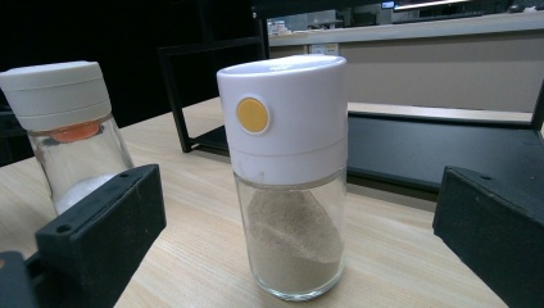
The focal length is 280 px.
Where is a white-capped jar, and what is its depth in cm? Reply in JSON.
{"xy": [288, 173], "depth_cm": 11.6}
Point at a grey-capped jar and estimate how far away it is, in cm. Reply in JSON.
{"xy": [69, 129], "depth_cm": 18.1}
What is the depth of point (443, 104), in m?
1.436
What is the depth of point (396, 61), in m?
1.408
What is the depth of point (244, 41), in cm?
42.1
